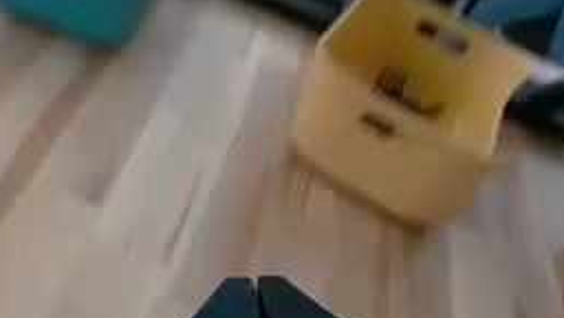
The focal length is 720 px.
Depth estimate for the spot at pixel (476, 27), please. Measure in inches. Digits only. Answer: 24.6
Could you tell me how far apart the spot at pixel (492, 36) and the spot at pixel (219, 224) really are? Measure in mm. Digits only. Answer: 323
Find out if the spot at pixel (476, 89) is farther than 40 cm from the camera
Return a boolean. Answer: True
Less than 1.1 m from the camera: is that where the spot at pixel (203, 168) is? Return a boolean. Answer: True
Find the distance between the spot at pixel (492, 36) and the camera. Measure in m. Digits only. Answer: 0.626
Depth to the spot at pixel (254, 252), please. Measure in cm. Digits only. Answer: 42.1
